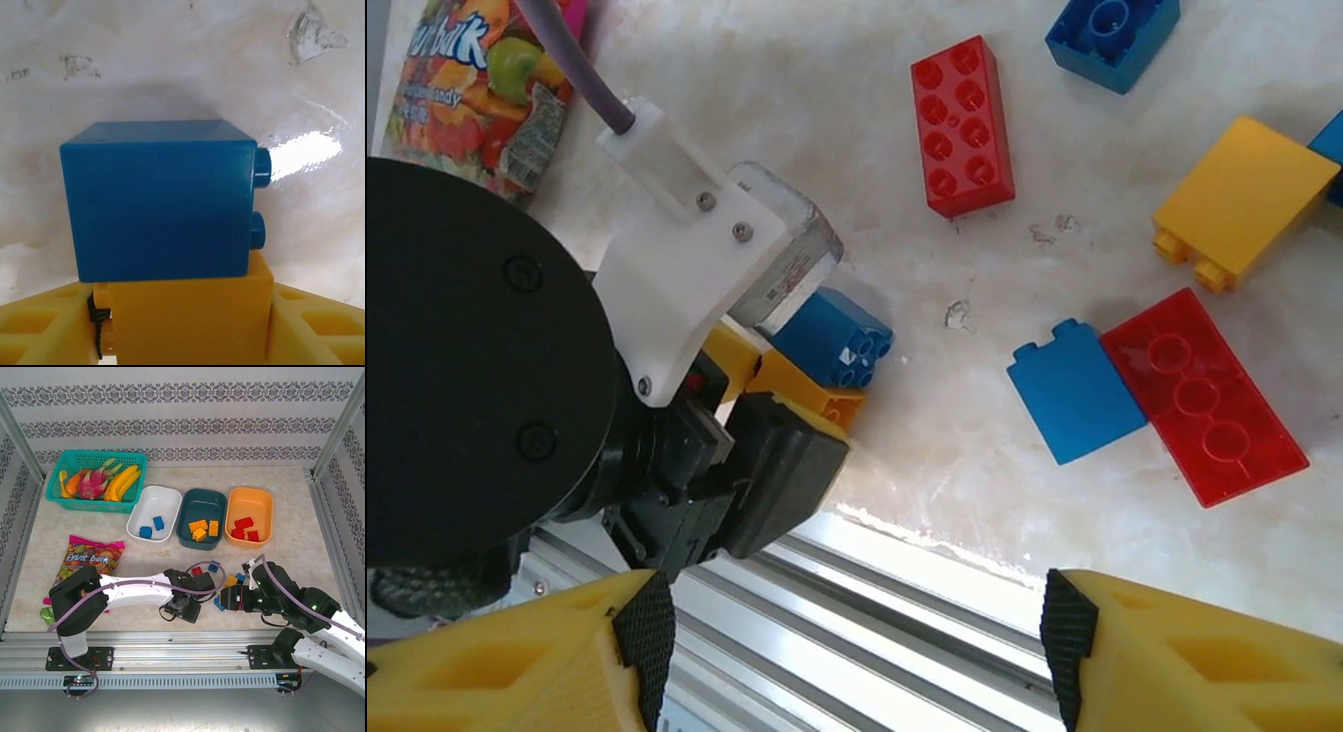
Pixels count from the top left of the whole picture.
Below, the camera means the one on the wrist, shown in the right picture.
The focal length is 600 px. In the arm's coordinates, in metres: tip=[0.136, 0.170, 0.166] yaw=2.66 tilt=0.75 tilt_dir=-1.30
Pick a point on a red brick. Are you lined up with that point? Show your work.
Red brick: at (962, 124)
Going straight down, the gripper lands at: (1080, 489)
Error right in the image ≈ -0.037 m
Error up in the image ≈ 0.143 m
Image right, in the arm's axes = (cos(yaw), sin(yaw)) = (cos(2.66), sin(2.66)) = (-0.886, 0.463)
Image up, in the arm's axes = (-sin(yaw), cos(yaw)) = (-0.463, -0.886)
Move = error right * image right + error up * image up = -0.037 * (-0.886, 0.463) + 0.143 * (-0.463, -0.886) = (-0.033, -0.144) m
Target = tip + move = (0.136, 0.170) + (-0.033, -0.144) = (0.103, 0.026) m
Distance to move = sqrt((-0.033)^2 + (-0.144)^2) = 0.148 m
Lined up (within 0.02 m)? 0.148 >= 0.02, so no
